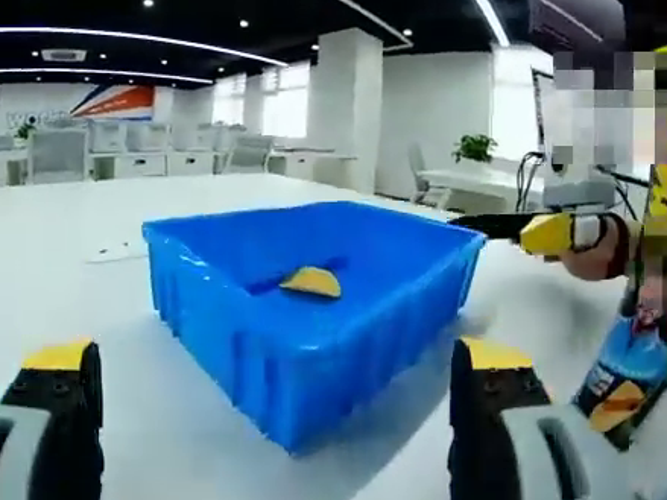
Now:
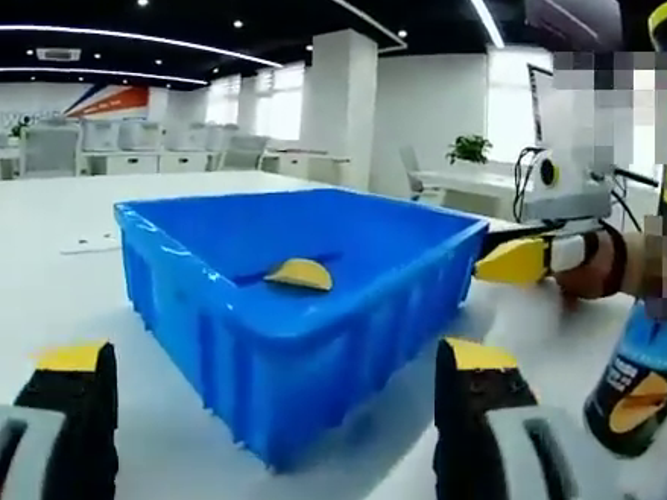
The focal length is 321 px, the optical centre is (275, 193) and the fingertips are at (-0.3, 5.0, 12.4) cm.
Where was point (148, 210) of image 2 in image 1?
[172, 229]
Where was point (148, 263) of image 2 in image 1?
[174, 277]
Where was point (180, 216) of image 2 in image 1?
[201, 232]
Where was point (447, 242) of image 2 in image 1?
[457, 258]
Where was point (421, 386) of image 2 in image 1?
[420, 384]
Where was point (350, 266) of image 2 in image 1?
[359, 275]
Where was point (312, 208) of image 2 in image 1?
[324, 220]
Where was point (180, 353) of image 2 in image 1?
[206, 358]
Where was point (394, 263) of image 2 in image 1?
[403, 275]
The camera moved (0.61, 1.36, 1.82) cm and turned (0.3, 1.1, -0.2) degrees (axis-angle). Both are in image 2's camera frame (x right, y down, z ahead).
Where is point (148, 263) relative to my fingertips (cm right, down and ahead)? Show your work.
In image 1: (174, 277)
Lens distortion: too large to triangulate
Depth by eye ≈ 14.2 cm
Right of the camera ≈ -6.1 cm
Down from the camera ≈ 3.4 cm
From the fingertips = (right, down, depth) − fingertips = (-6.1, 3.4, 14.2) − (-0.3, 5.0, 12.4) = (-5.8, -1.6, 1.8) cm
Between the fingers? no
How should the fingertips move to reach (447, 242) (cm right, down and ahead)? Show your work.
In image 1: (457, 258)
Lens distortion: too large to triangulate
Depth by eye ≈ 15.6 cm
Right of the camera ≈ 9.4 cm
Down from the camera ≈ 2.7 cm
From the fingertips = (right, down, depth) − fingertips = (9.4, 2.7, 15.6) − (-0.3, 5.0, 12.4) = (9.7, -2.3, 3.2) cm
Between the fingers? no
